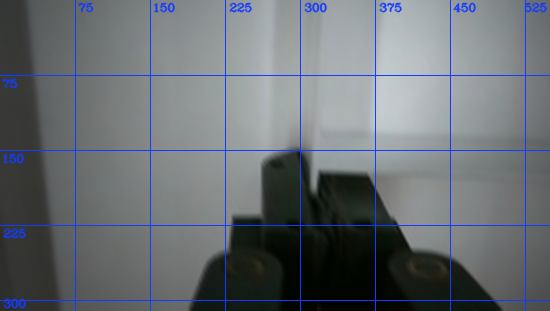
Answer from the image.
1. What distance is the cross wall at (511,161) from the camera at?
About 94 millimetres.
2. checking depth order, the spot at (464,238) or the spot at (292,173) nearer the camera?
The spot at (292,173).
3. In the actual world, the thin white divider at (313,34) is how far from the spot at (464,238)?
About 55 millimetres.
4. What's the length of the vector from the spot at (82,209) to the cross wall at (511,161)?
About 93 millimetres.
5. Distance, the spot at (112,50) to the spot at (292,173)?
About 48 millimetres.
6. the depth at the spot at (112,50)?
About 103 millimetres.
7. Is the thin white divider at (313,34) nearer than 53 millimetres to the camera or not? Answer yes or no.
No.
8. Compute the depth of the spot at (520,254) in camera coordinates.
About 107 millimetres.
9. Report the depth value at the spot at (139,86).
About 105 millimetres.
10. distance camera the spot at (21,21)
About 103 millimetres.
